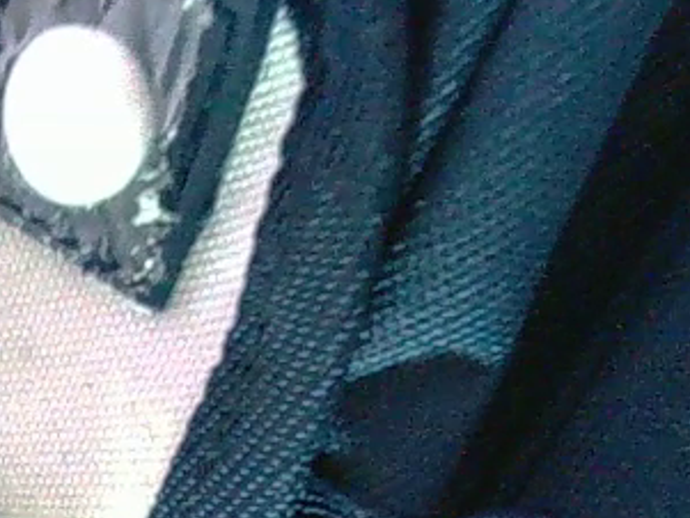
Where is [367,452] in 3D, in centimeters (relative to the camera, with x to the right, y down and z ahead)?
(0.2, 1.5, 7.0)

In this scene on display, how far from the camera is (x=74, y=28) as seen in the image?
71 mm

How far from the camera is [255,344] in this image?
71 millimetres

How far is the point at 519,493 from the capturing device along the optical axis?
7.0 centimetres

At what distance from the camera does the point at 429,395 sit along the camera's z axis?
0.069 metres

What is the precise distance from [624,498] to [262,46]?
0.043 meters

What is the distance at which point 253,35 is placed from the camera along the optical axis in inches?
2.64

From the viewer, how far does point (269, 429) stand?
0.070m

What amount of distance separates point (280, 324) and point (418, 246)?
0.040 ft

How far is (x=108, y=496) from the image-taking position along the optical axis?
0.248 feet

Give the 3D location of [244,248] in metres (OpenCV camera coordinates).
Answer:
(-0.008, -0.001, 0.071)

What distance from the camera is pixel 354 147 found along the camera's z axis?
6.7cm

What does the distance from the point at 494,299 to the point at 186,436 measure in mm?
27

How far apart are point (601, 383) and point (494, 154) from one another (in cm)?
1.9

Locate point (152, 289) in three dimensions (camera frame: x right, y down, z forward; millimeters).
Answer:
(-16, 3, 73)

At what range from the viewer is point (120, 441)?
7.5 cm
